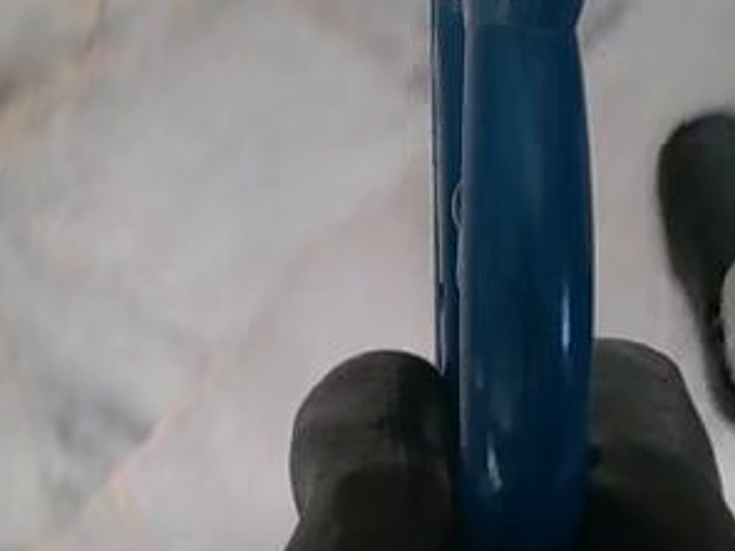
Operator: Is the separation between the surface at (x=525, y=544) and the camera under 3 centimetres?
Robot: No
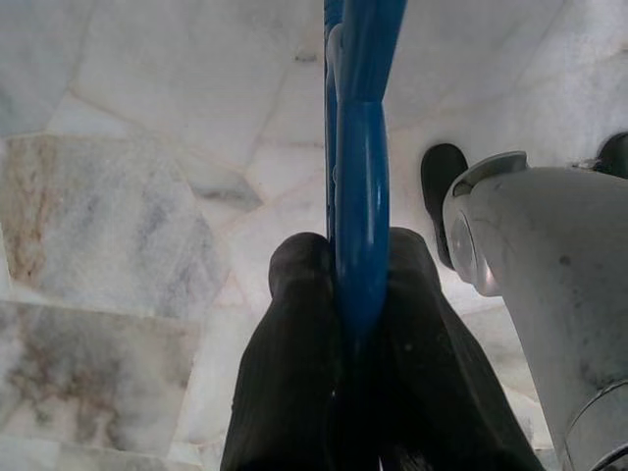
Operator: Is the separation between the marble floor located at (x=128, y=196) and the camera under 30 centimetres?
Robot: No
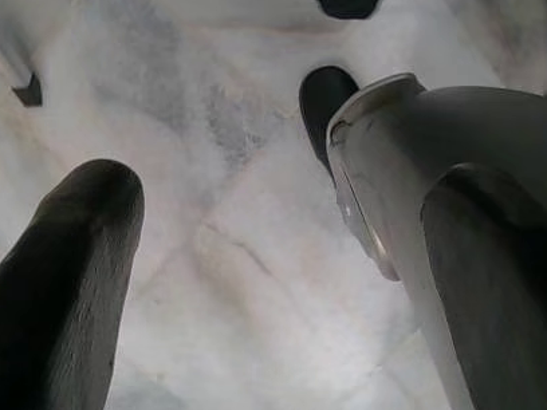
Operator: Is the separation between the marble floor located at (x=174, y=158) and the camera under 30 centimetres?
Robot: No
